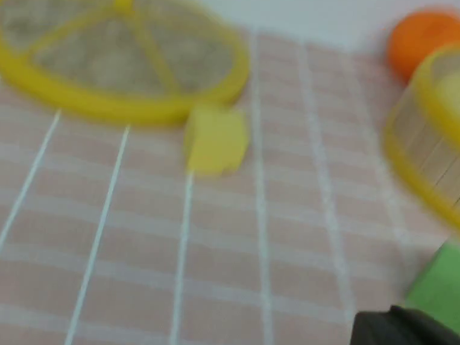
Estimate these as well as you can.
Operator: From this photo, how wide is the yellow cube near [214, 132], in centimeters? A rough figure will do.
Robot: 4 cm
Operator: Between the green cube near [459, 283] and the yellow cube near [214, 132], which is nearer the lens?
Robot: the green cube
